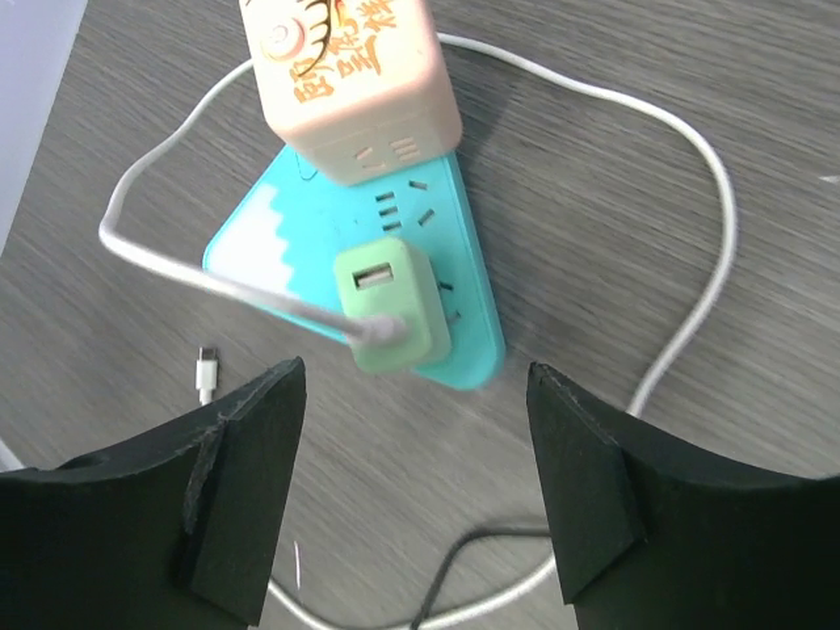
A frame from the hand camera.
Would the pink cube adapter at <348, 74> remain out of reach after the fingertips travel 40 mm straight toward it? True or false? True.
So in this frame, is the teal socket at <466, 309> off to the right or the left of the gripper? right
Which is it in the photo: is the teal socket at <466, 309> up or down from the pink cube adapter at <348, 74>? down
